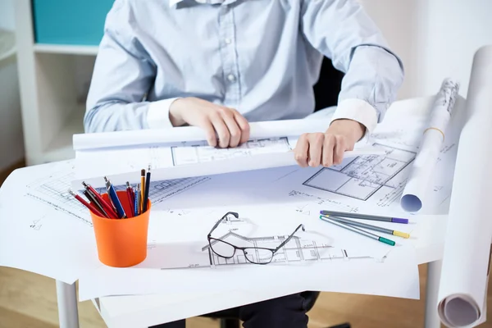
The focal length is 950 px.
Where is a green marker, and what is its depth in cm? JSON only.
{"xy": [358, 230], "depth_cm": 169.6}
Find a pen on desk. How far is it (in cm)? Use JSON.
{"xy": [370, 226], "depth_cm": 170.1}
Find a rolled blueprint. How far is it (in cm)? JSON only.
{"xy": [430, 148], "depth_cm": 192.1}
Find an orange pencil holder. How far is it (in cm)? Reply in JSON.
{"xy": [121, 235], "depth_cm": 156.9}
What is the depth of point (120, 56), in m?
2.322
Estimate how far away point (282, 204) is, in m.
1.803
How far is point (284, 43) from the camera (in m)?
2.346
